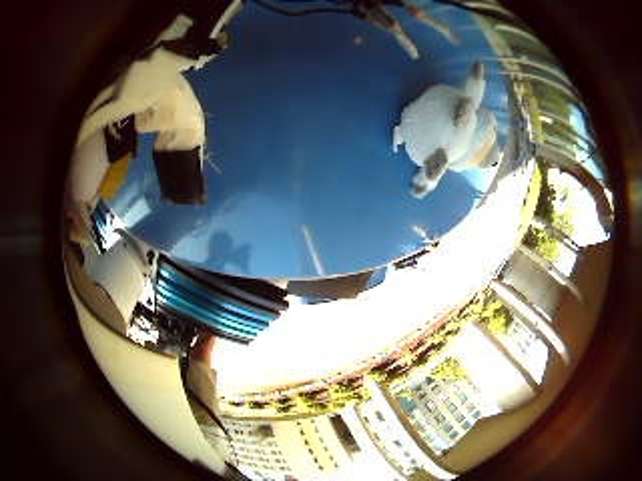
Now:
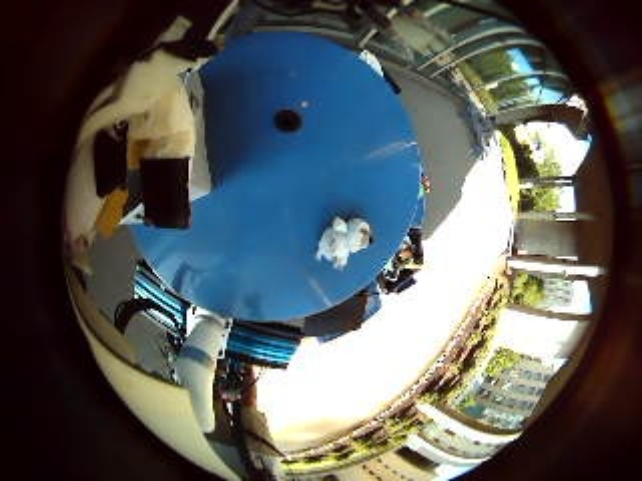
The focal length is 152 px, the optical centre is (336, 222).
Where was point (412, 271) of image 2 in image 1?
[423, 251]
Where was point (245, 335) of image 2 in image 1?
[182, 285]
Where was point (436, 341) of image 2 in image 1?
[404, 327]
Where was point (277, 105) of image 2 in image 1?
out of view
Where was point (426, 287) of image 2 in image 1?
[424, 272]
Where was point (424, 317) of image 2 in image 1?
[405, 301]
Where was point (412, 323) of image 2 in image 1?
[393, 302]
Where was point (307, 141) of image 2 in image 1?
out of view
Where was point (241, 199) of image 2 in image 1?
out of view
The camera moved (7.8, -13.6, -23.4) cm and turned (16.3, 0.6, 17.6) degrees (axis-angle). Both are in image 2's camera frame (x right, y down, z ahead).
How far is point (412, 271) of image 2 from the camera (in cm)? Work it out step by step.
Match in image 1: (423, 251)
Lens distortion: too large to triangulate
Estimated depth ≈ 124.7 cm
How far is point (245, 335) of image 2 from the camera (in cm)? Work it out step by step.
Match in image 1: (182, 285)
Lens distortion: too large to triangulate
Estimated depth ≈ 34.3 cm
